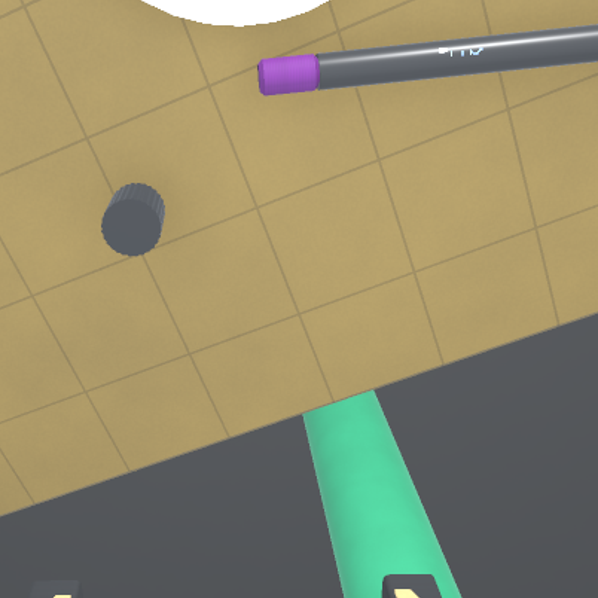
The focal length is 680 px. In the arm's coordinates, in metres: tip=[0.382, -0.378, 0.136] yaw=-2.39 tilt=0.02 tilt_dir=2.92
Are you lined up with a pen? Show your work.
Pen: at (472, 55)
Where the gripper would land: (223, 379)
Error right in the image ≈ 0.060 m
Error up in the image ≈ 0.089 m
Image right, in the arm's axes = (cos(yaw), sin(yaw)) = (cos(-2.39), sin(-2.39)) = (-0.731, -0.683)
Image up, in the arm's axes = (-sin(yaw), cos(yaw)) = (0.683, -0.731)
Move = error right × image right + error up × image up = 0.060 × (-0.731, -0.683) + 0.089 × (0.683, -0.731) = (0.017, -0.106) m
New position = tip + move = (0.382, -0.378) + (0.017, -0.106) = (0.399, -0.484) m
Distance to move = √(0.017² + (-0.106)²) = 0.107 m
Lined up (within 0.02 m)? 0.107 ≥ 0.02, so no
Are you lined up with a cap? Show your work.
Cap: at (133, 219)
Where the gripper would land: (223, 379)
Error right in the image ≈ -0.020 m
Error up in the image ≈ 0.055 m
Image right, in the arm's axes = (cos(yaw), sin(yaw)) = (cos(-2.39), sin(-2.39)) = (-0.731, -0.683)
Image up, in the arm's axes = (-sin(yaw), cos(yaw)) = (0.683, -0.731)
Move = error right × image right + error up × image up = -0.020 × (-0.731, -0.683) + 0.055 × (0.683, -0.731) = (0.052, -0.027) m
New position = tip + move = (0.382, -0.378) + (0.052, -0.027) = (0.434, -0.405) m
Distance to move = √(0.052² + (-0.027)²) = 0.059 m
Lined up (within 0.02 m)? 0.059 ≥ 0.02, so no
